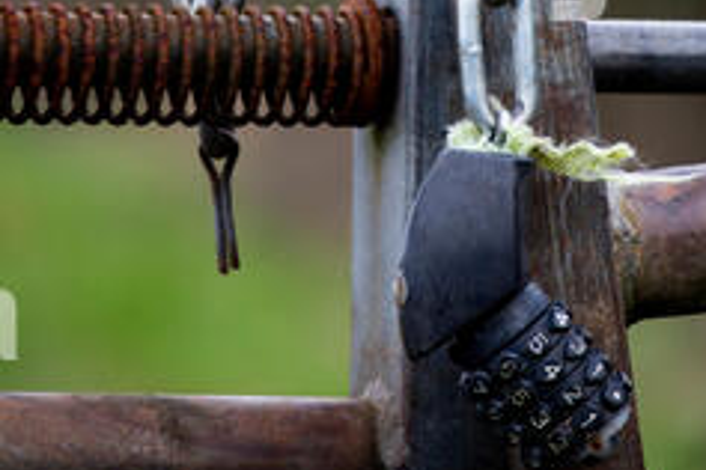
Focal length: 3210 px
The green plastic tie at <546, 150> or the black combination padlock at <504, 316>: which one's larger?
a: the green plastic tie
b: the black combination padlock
b
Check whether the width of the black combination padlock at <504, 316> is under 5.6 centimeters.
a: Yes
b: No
a
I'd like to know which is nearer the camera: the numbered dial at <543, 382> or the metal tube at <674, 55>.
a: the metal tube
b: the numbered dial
b
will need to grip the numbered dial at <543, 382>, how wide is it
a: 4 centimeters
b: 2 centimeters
a
